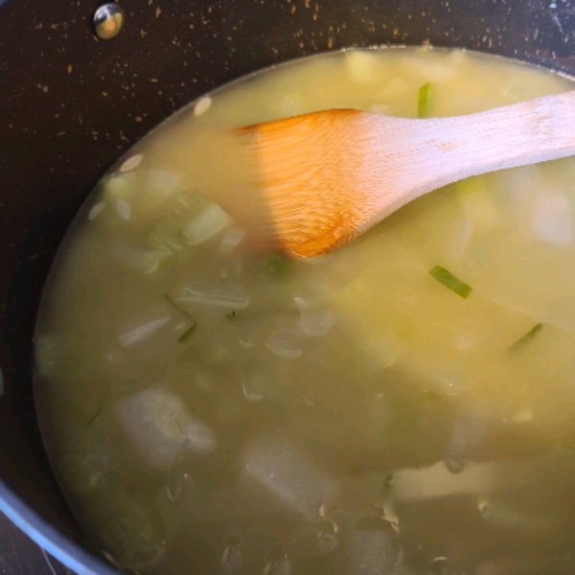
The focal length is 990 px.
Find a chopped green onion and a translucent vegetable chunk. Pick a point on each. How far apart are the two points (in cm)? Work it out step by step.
Chopped green onion: at (450, 281), depth ~ 33.9 cm
Translucent vegetable chunk: at (162, 426), depth ~ 31.0 cm
Offset across the image ~ 10.5 cm
Depth offset = 33.9 - 31.0 = 2.9 cm
Distance = sqrt(offset across the image**2 + depth offset**2) = sqrt(10.5**2 + 2.9**2) = 10.9 cm
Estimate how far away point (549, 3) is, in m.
0.380
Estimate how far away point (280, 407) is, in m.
0.318
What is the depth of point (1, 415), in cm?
29.8
